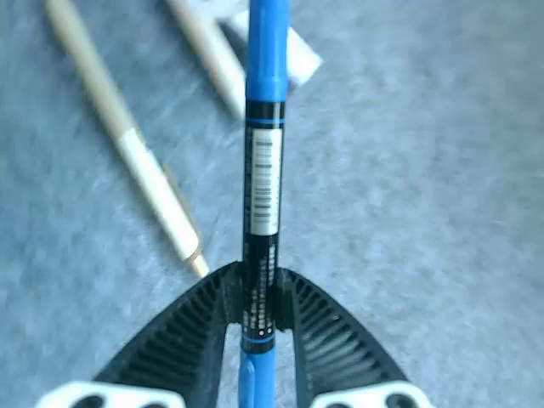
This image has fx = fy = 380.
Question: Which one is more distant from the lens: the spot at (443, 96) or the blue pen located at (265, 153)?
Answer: spot at (443, 96)

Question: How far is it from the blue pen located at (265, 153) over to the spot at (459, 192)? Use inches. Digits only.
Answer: 7.3

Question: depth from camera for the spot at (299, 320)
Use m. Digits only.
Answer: 0.100

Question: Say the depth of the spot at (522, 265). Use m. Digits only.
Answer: 0.271

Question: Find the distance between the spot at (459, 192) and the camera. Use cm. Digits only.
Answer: 24.6

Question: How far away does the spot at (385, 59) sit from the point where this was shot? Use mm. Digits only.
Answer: 216

